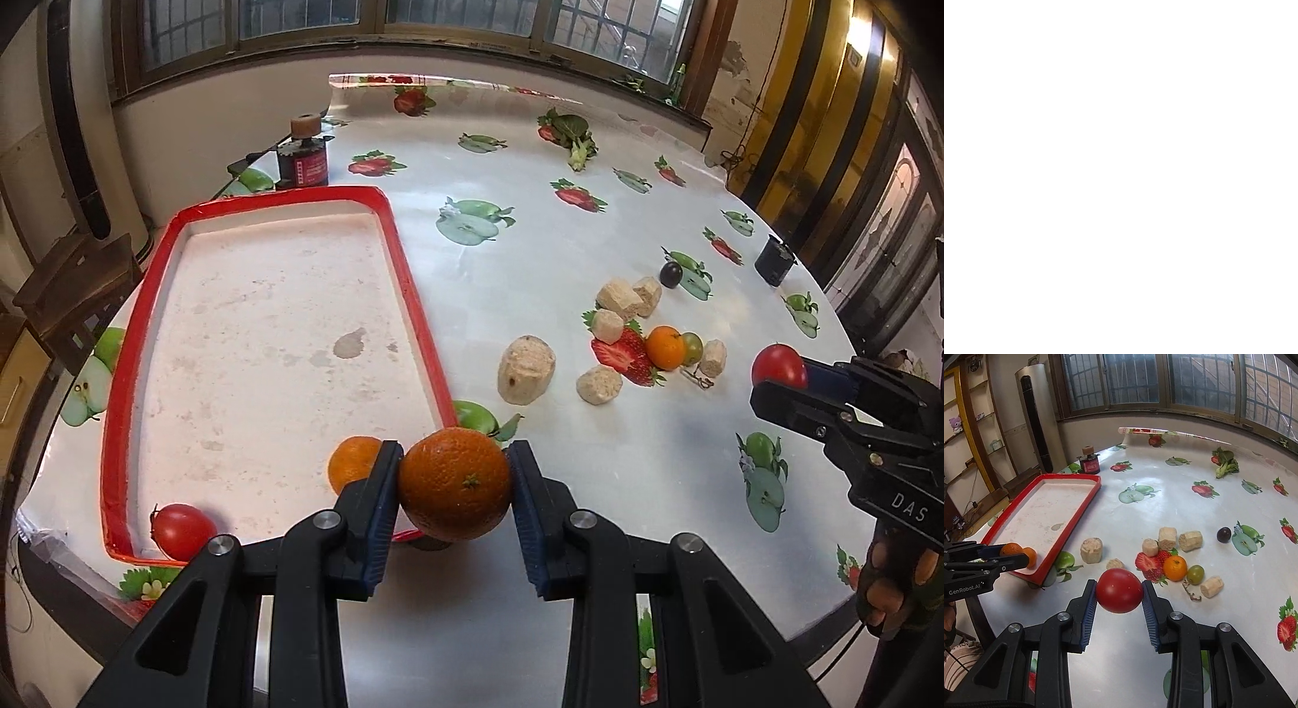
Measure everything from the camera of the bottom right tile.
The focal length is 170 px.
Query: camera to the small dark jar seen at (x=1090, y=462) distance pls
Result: About 46.3 cm
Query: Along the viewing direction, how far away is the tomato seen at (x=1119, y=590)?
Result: About 10.0 cm
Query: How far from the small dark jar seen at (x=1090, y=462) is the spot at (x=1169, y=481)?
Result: About 23.4 cm
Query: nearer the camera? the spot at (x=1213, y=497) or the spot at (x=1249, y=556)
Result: The spot at (x=1249, y=556)
